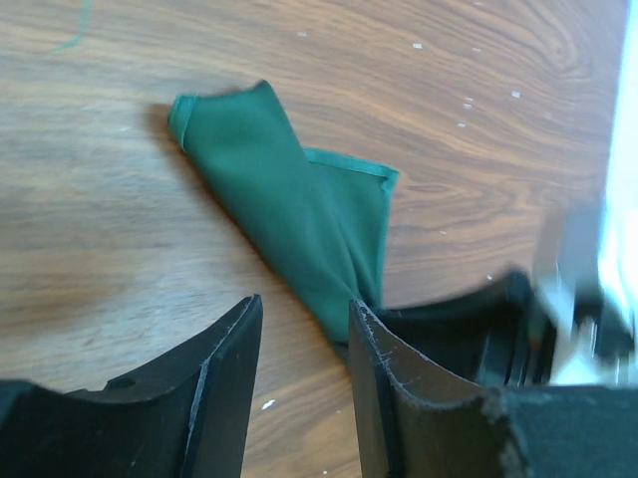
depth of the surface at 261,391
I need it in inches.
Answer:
Around 9.7 inches.
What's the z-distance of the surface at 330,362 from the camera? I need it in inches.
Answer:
Roughly 11.1 inches.
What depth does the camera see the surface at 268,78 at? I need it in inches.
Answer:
About 8.7 inches from the camera.
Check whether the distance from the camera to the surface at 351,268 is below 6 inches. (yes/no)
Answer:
no
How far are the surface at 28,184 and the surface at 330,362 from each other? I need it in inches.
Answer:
It comes to 8.2 inches.
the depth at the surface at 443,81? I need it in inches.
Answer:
It's roughly 12.7 inches from the lens.
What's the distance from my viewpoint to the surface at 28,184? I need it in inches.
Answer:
The camera is 6.2 inches from the surface at 28,184.
